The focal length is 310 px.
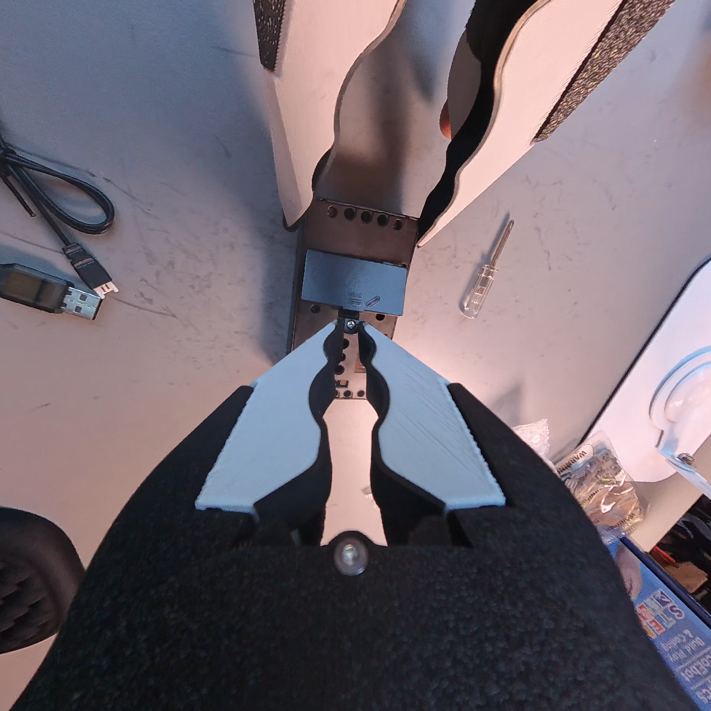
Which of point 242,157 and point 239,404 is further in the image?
point 242,157

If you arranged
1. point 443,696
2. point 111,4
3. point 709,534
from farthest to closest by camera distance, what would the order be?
point 709,534, point 111,4, point 443,696

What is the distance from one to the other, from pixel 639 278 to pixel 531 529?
0.847 ft

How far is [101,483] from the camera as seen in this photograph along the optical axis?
19.8 cm

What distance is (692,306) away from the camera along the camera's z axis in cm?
24.9

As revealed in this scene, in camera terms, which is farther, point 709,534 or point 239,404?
point 709,534

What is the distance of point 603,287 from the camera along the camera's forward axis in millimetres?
226

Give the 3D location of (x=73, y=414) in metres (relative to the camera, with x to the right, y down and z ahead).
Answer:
(-0.160, 0.033, 0.176)

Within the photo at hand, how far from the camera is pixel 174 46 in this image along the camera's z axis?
124mm

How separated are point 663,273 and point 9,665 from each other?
1.934 ft

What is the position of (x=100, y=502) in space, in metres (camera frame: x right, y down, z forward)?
(-0.169, 0.097, 0.204)

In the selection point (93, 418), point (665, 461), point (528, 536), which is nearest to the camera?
point (528, 536)

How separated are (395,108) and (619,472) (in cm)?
36.5

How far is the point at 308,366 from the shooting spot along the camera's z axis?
0.339 feet

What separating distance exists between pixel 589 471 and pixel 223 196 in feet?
1.23

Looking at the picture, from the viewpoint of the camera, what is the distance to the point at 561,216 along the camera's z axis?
195 millimetres

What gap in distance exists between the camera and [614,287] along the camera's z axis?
0.23 meters

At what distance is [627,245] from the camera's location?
21.5cm

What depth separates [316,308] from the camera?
15.6 cm

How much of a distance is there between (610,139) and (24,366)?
1.129ft

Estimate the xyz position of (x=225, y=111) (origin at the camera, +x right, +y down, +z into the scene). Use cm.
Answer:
(-5.7, -10.7, 13.6)

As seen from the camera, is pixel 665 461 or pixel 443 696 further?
pixel 665 461

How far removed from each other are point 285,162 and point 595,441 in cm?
33.8
